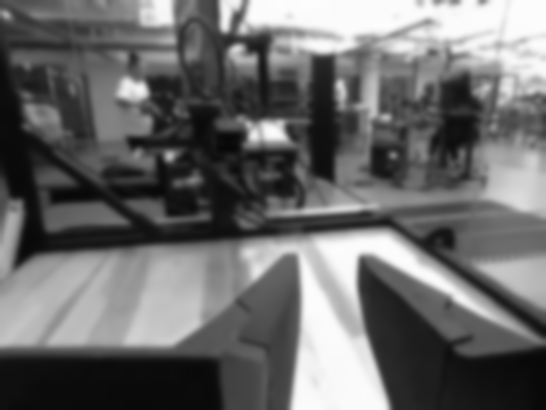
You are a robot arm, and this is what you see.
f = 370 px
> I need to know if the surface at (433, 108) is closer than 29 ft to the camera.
Yes.
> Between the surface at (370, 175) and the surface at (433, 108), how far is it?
About 4.1 ft.
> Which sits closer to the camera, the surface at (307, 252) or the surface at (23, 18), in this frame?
The surface at (307, 252).
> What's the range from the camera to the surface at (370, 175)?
About 17.2 ft.
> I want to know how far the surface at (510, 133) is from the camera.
About 18.7 ft.
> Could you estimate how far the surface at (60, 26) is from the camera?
About 16.9 ft.
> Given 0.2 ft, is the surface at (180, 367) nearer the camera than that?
Yes.
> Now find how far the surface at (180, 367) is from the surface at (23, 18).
About 21.0 ft.
